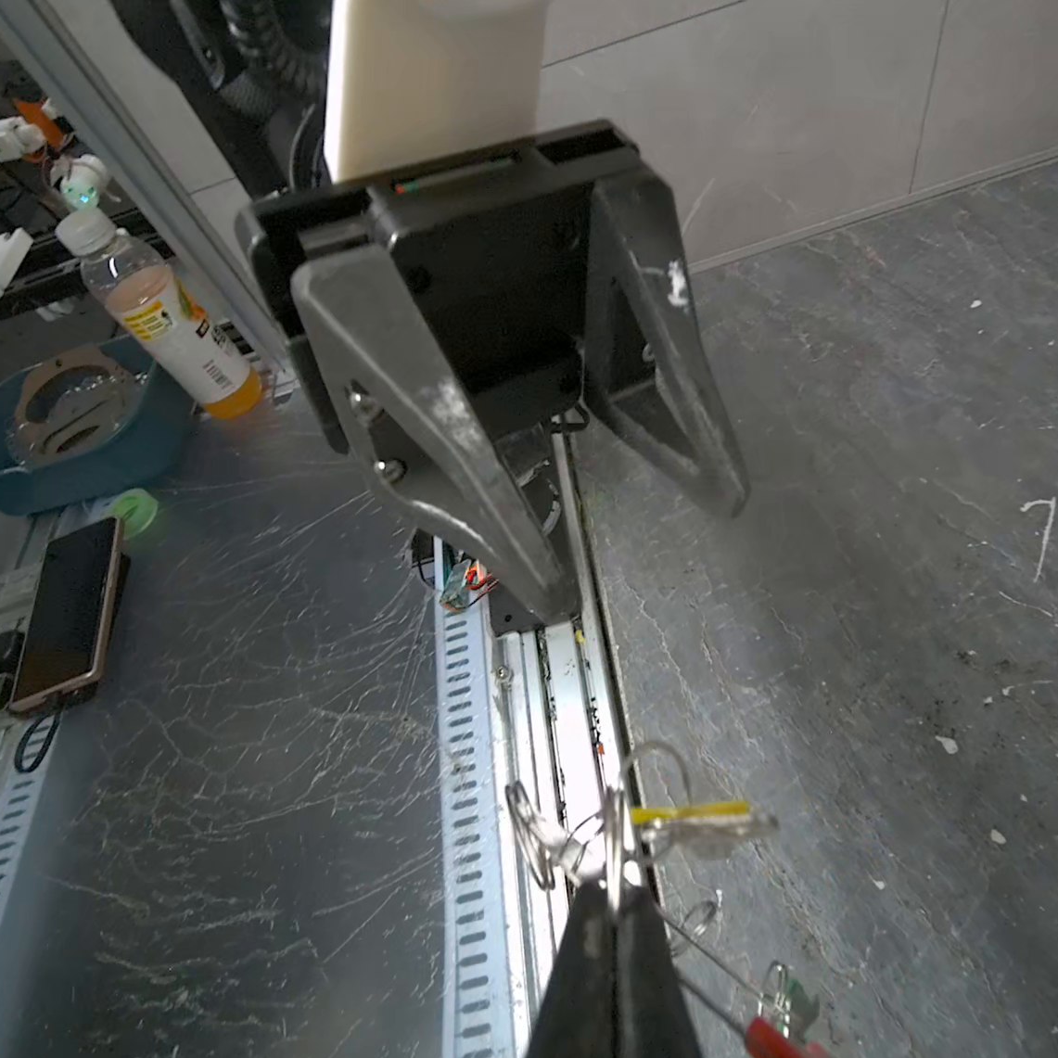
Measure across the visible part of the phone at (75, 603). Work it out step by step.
Actual size ~ 16.8 cm
Opposite edges: (50, 708), (96, 521)
Size in the image = sqrt((96 - 50)**2 + (708 - 521)**2) = 193 px
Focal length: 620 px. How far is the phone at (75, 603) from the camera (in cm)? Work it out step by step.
Depth = focal length * actual size / size in the image = 620 * 16.8 / 193 = 54.0 cm
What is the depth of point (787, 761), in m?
0.397
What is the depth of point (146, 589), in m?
0.578
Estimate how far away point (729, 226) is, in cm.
70.8
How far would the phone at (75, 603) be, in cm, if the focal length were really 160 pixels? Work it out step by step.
Depth = focal length * actual size / size in the image = 160 * 16.8 / 193 = 13.9 cm
